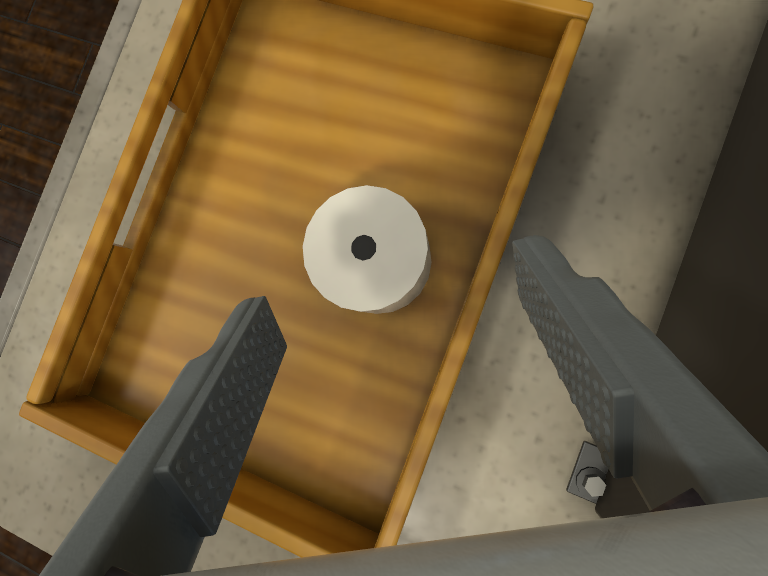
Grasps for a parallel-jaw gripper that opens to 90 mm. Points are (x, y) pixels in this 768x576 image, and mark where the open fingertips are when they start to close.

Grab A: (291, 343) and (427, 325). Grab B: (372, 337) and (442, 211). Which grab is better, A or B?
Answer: B

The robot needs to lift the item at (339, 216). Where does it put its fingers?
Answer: [[321, 309], [425, 202]]

